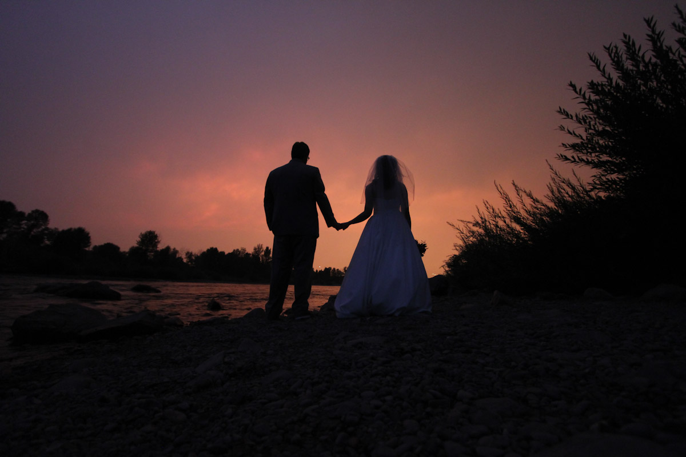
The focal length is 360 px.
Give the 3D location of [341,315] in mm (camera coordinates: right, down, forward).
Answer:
(-22, 1354, 5695)

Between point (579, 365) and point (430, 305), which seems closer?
point (579, 365)

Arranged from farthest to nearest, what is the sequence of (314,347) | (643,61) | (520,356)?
(643,61) → (314,347) → (520,356)

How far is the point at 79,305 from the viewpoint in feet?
22.7

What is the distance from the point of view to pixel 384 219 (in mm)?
6066

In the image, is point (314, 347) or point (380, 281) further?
point (380, 281)

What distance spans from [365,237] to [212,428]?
4.17m

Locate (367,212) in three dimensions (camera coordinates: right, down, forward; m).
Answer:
(0.41, -0.27, 6.15)

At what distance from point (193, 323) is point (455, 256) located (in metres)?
9.90

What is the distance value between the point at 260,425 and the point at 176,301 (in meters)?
13.3

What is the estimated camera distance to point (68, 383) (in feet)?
10.1

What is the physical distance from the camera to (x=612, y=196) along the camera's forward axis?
6.26 m

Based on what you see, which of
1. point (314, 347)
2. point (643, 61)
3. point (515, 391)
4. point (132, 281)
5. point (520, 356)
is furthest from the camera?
point (132, 281)

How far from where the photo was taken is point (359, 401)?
7.26 feet

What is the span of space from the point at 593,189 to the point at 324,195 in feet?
15.5

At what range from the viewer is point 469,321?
4.50m

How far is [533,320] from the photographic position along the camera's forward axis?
14.1 feet

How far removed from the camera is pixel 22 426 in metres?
2.27

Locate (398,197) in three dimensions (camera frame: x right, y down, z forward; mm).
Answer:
(930, -520, 6074)

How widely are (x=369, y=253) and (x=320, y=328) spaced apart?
1.52 meters

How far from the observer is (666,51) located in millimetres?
5324

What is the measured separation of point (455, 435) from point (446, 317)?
11.4 feet

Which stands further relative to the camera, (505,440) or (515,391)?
(515,391)
